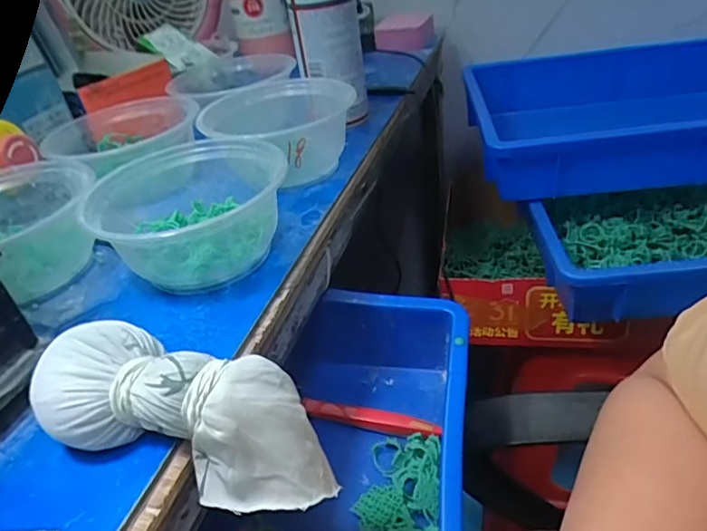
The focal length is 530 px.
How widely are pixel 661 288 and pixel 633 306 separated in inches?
1.21

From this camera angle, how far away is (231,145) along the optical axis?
0.40 metres

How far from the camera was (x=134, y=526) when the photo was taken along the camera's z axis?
9.08 inches

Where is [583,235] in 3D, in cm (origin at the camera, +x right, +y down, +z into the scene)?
(25.5, -3.4, 59.3)

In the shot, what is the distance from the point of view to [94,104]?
530 millimetres

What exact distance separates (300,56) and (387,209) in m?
0.45

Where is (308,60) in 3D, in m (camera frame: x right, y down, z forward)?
(-0.044, -0.199, 0.519)

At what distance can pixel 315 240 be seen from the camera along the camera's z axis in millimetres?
396

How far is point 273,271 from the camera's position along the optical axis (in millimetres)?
364

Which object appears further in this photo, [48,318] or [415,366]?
[415,366]

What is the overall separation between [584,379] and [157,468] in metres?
0.58

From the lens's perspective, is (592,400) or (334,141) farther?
(334,141)

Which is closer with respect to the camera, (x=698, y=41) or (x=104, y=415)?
(x=104, y=415)

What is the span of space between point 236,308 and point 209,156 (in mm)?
136

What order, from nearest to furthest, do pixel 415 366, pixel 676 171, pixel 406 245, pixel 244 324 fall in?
pixel 244 324
pixel 415 366
pixel 676 171
pixel 406 245

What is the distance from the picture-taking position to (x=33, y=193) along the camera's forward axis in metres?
0.43

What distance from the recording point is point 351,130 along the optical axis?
1.733 feet

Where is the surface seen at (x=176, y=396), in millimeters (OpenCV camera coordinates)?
(-78, 57, 234)

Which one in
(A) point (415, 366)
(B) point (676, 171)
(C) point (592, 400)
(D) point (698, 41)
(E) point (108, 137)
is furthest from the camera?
(D) point (698, 41)

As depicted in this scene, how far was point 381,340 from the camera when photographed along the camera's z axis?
0.45 metres

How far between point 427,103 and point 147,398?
606 mm

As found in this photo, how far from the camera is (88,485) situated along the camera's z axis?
245 mm

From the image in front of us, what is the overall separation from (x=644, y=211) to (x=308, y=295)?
45.2 centimetres
